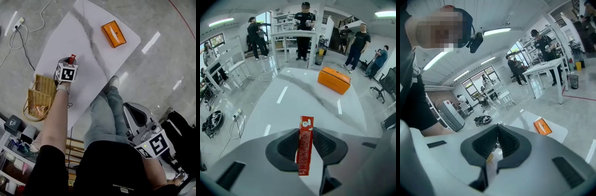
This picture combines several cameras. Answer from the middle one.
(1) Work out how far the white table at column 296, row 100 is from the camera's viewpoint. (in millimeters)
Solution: Roughly 234 mm
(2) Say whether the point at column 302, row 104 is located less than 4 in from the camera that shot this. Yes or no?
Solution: No
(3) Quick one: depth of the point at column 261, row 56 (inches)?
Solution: Roughly 93.5 in
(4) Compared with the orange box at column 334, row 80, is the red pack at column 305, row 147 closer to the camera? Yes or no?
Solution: Yes
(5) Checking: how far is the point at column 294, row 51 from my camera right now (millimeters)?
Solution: Roughly 2195 mm
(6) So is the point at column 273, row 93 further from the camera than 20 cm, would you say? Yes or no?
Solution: Yes
